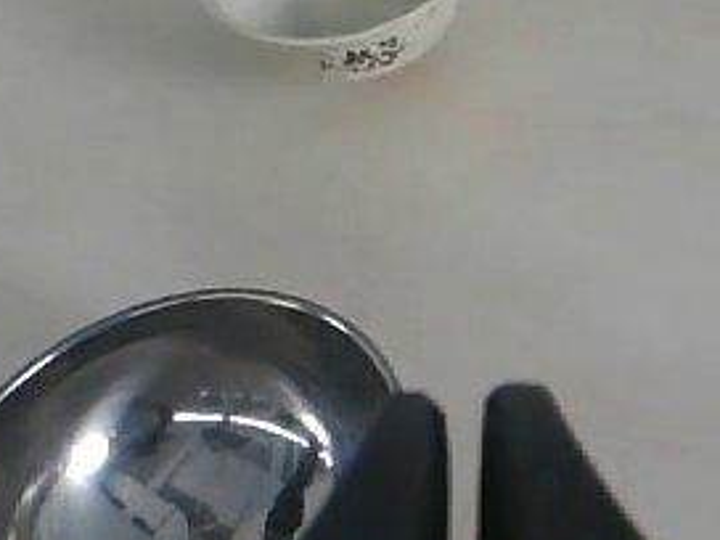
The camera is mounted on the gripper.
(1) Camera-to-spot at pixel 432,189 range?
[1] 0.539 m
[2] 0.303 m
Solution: [1] 0.539 m
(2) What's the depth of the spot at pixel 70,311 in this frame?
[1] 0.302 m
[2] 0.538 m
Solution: [2] 0.538 m
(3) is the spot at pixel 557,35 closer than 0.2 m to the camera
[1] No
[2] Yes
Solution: [1] No
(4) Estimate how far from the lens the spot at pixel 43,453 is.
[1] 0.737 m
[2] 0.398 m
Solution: [2] 0.398 m
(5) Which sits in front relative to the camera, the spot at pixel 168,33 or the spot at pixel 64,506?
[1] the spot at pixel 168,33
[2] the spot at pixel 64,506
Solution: [2] the spot at pixel 64,506
